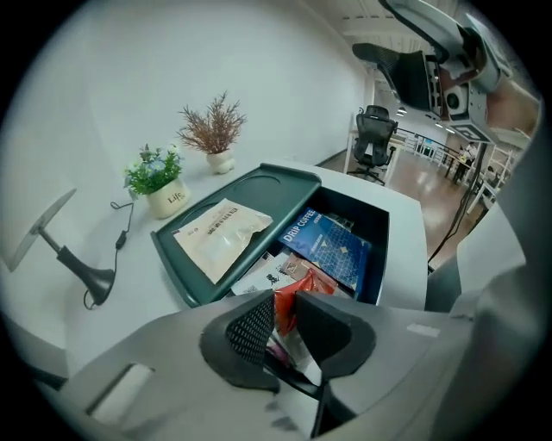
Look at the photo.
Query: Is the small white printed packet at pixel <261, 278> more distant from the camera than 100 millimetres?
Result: Yes.
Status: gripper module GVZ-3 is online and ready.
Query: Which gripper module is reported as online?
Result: The gripper module reported as online is GVZ-3.
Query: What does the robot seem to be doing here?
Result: It seems to be using its gripper to move packets into or out of a dark storage box.
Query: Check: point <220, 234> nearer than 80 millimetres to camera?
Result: No.
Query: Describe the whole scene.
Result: A robot gripper reaches toward an open dark box of packets on a white table, with a green lid or tray beside it holding a pale packet. Two potted plants and a lamp-like object with a cord stand on the left side of the table. In the background there is a black office chair and a bright, open room with more desks.
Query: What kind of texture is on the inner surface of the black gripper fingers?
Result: A mesh-like grid
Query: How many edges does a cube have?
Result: Twelve edges
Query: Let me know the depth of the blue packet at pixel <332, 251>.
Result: About 162 millimetres.
